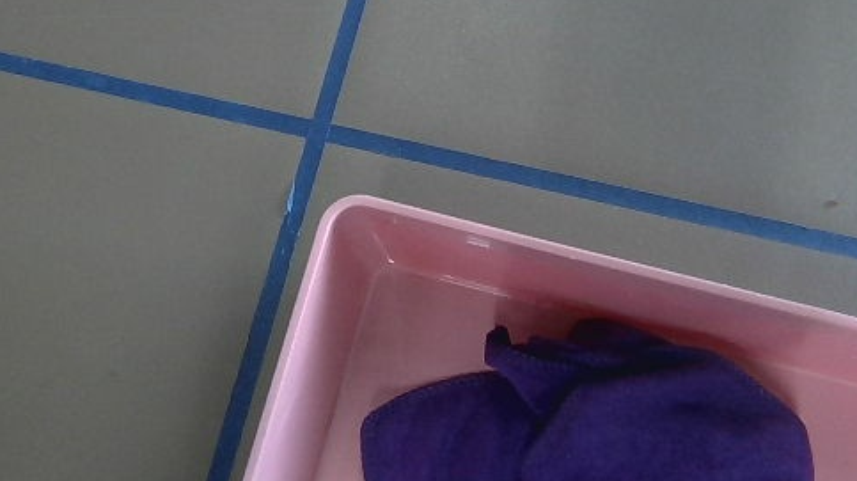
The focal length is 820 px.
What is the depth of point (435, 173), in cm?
41.6
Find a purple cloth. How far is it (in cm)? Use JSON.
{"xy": [618, 465], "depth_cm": 34.9}
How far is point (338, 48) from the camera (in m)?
0.43
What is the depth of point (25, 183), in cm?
41.7
